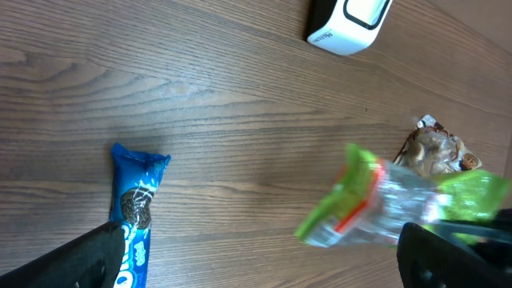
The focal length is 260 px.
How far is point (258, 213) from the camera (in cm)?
38.5
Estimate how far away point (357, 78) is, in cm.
45.1
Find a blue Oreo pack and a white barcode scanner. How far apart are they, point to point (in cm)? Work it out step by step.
Blue Oreo pack: at (141, 166), depth ≈ 27.2 cm
White barcode scanner: at (346, 20), depth ≈ 34.0 cm
Gap in the image plane ≈ 30.4 cm
Depth gap = 34.0 - 27.2 = 6.8 cm
Total distance = √(gap in the image plane² + depth gap²) = √(30.4² + 6.8²) = 31.2 cm
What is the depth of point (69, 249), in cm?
7.0
